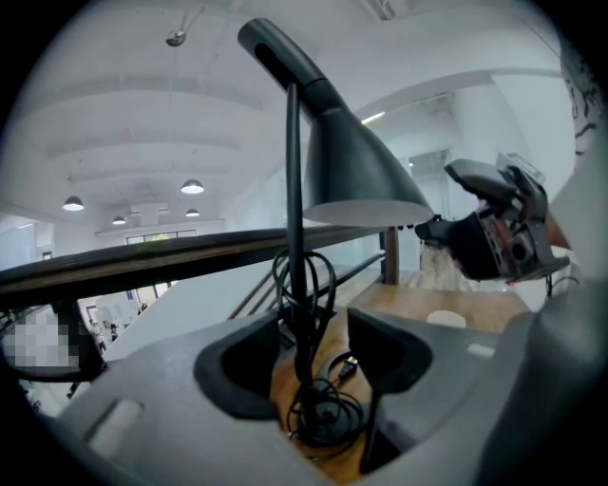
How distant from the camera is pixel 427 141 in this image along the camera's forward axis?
2.128 metres

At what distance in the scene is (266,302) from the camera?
188.1 centimetres

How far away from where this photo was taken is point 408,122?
2236mm

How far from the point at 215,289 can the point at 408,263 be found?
3.652 meters

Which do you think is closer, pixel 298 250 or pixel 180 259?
pixel 298 250

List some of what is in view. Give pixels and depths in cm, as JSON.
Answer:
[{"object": "thin stem", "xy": [296, 237], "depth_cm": 8.8}]

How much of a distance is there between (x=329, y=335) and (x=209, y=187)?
21.220 ft

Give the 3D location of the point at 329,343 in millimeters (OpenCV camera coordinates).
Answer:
(48, 268, 329)

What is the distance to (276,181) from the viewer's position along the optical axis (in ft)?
10.740

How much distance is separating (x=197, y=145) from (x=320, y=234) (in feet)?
14.454

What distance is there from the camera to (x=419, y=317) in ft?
1.104

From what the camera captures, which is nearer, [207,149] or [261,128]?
[261,128]

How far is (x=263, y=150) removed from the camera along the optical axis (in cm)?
252.5

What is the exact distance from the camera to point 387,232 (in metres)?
1.159

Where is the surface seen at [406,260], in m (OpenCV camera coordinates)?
(2.185, 0.448, 2.930)

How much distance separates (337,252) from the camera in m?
4.160

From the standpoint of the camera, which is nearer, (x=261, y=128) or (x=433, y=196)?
(x=261, y=128)

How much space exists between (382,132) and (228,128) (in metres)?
3.610
